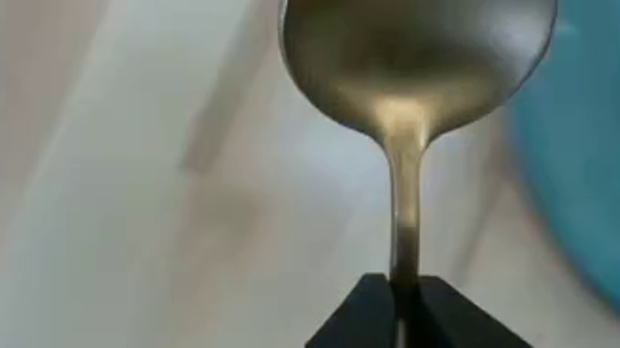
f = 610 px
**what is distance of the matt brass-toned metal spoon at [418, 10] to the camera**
0.091 metres from the camera.

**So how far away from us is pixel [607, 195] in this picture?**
Estimated at 0.246 metres.

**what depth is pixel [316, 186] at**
Its depth is about 0.234 metres.

